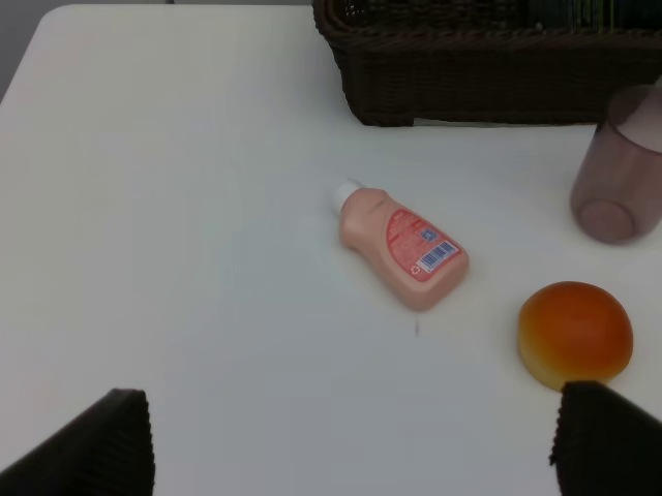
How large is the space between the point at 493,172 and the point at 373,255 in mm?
139

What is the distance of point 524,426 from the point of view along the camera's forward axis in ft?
1.232

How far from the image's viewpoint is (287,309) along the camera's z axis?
425 millimetres

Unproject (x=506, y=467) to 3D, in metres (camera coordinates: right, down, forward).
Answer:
(0.100, 0.127, 0.361)

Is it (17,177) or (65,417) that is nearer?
(65,417)

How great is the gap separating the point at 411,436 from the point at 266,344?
10.8 centimetres

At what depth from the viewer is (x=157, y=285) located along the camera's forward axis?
0.437 metres

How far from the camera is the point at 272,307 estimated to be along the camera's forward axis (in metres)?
0.426

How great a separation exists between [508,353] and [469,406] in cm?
4.6

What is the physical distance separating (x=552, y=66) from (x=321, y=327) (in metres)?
0.258

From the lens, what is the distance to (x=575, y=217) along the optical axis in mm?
462

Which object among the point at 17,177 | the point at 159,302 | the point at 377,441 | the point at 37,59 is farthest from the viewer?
the point at 37,59

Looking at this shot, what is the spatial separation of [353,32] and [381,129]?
0.099 metres

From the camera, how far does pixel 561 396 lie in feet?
1.255

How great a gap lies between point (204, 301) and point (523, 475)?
8.94 inches

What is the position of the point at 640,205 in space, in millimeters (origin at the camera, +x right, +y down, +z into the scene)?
(204, -26, 416)

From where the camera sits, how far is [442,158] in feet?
1.672

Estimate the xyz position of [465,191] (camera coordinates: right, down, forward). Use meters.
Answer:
(0.106, -0.041, 0.488)

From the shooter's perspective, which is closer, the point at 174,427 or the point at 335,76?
the point at 174,427

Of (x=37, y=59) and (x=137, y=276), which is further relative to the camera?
(x=37, y=59)

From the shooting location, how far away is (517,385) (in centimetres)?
39.1

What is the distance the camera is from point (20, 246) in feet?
1.501

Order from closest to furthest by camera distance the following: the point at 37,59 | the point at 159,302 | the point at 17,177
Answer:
the point at 159,302 → the point at 17,177 → the point at 37,59
